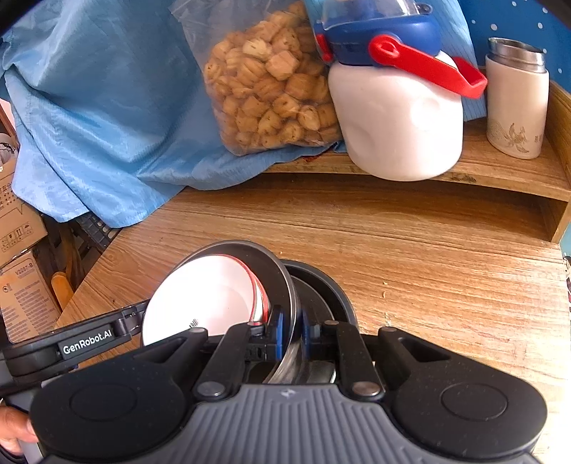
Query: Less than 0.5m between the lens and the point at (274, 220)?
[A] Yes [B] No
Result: [A] Yes
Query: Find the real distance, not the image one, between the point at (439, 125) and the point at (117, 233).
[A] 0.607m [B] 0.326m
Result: [A] 0.607m
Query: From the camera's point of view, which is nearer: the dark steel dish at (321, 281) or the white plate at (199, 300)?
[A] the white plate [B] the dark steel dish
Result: [A] the white plate
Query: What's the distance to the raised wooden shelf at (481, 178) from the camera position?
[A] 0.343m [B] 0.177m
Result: [B] 0.177m
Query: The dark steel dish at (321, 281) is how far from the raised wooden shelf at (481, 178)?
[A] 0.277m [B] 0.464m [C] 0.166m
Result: [C] 0.166m
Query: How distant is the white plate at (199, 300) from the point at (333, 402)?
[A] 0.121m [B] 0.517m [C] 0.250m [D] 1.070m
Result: [A] 0.121m
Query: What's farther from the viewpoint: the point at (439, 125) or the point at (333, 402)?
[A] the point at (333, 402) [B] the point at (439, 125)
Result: [B] the point at (439, 125)
